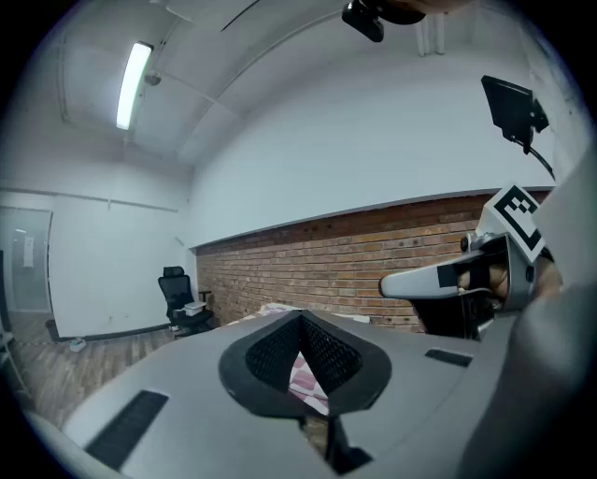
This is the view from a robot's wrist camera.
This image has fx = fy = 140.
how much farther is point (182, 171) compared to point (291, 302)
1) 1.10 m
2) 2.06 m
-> 1
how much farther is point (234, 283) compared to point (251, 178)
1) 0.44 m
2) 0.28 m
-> 2
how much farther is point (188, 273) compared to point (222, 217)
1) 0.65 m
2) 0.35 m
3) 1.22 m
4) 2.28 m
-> 1
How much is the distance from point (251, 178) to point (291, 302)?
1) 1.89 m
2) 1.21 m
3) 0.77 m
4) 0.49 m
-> 2
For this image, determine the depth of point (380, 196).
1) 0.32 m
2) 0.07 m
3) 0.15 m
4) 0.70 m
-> 4
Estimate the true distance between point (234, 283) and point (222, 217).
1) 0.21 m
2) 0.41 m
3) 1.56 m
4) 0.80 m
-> 4
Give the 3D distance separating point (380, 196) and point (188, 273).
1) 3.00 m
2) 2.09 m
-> 1
